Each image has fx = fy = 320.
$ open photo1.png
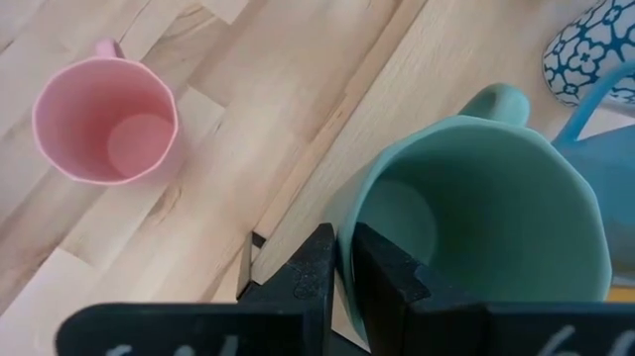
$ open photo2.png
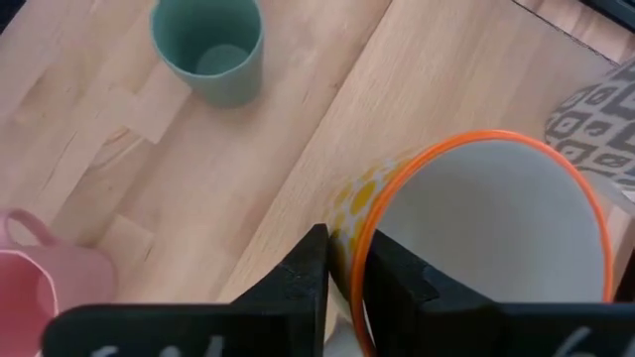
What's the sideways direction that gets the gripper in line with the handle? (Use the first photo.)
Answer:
right
